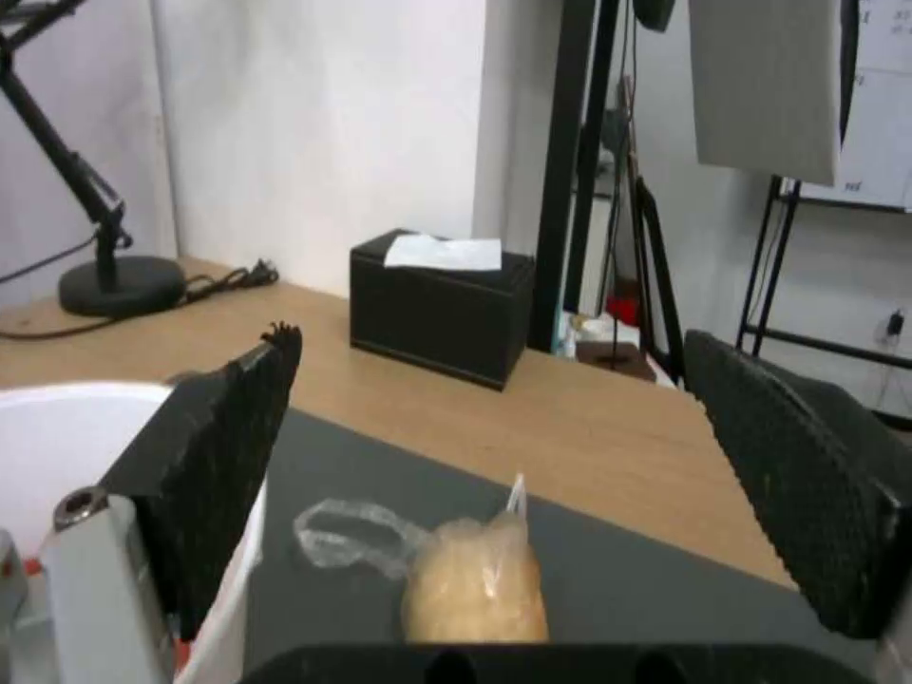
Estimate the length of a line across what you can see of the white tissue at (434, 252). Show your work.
True size ≈ 12.9 cm
Edge pixels: (387, 250), (500, 255)
Size in pixels = sqrt((500 - 387)^2 + (255 - 250)^2) = 113 px
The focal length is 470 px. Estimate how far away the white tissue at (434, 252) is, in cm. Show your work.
Depth = focal length * true size / size in pixels = 470 * 12.9 / 113 = 53.7 cm
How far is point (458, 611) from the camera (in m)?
0.229
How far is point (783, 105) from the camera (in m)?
1.317
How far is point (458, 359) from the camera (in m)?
0.529
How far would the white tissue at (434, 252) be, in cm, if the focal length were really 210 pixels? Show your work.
Depth = focal length * true size / size in pixels = 210 * 12.9 / 113 = 24.0 cm
